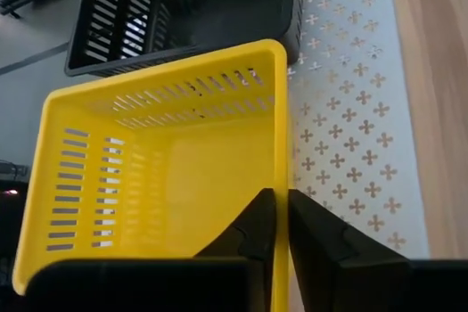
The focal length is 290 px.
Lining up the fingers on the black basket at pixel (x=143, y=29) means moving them 4.0 inches left and 2.8 inches up.
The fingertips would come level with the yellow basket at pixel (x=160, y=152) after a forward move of 3.8 inches.
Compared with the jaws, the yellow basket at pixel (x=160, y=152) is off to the left.
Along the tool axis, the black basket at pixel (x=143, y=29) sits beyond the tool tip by 6.2 inches.
